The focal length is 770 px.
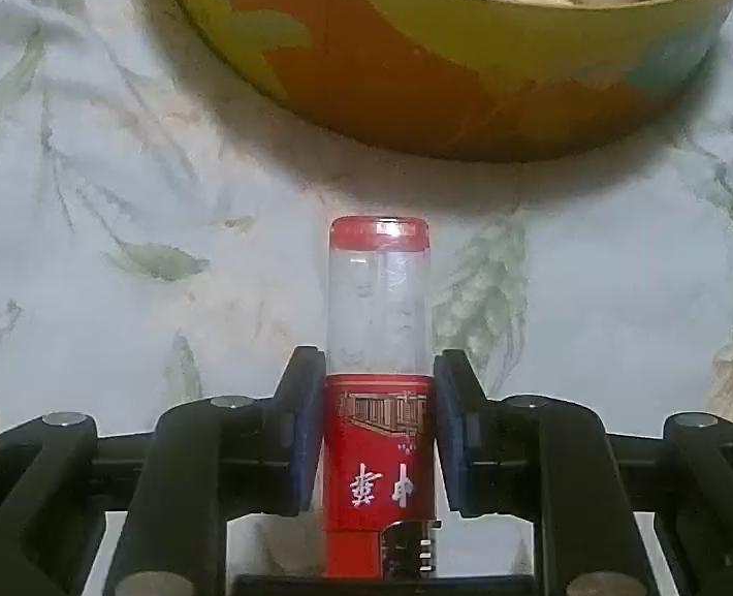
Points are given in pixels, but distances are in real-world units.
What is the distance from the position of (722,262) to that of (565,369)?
78 millimetres

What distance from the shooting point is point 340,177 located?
0.878 ft

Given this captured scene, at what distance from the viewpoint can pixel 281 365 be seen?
0.231 metres

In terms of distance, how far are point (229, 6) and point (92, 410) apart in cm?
14.6

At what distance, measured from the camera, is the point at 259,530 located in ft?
0.662

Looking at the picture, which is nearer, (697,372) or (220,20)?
(697,372)

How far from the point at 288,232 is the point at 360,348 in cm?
11.7

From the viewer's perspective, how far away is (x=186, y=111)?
0.877 feet

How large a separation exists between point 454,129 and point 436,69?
0.100ft

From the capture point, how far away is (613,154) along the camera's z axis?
0.282 meters

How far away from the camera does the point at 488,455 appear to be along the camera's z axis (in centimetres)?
10.3

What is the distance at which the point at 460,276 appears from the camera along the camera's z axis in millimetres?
253

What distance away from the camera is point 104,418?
0.212 meters

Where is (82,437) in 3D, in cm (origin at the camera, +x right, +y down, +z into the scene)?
(-3.8, 1.9, 9.7)

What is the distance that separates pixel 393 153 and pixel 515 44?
0.070 metres

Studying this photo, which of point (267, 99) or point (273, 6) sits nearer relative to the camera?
point (273, 6)

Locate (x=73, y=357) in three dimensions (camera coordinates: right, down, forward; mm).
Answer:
(-86, 20, 218)

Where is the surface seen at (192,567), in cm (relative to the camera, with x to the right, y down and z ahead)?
(-1.6, 2.6, 6.9)

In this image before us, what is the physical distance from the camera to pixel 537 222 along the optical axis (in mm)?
266

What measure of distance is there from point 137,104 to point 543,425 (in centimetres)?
20.5

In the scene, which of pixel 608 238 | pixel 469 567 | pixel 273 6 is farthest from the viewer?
pixel 608 238

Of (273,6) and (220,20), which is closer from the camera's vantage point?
(273,6)

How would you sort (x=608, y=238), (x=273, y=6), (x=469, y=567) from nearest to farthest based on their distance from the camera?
(x=469, y=567) → (x=273, y=6) → (x=608, y=238)
